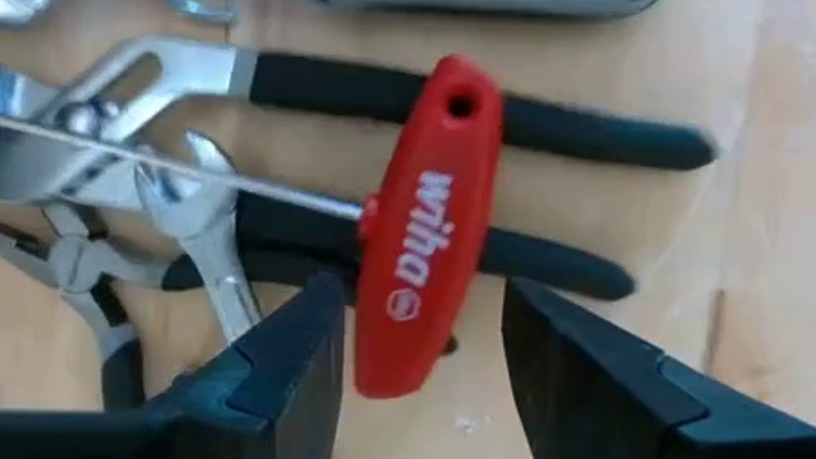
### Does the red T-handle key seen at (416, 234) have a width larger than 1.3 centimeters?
yes

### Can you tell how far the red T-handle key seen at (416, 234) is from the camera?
Roughly 0.127 meters.

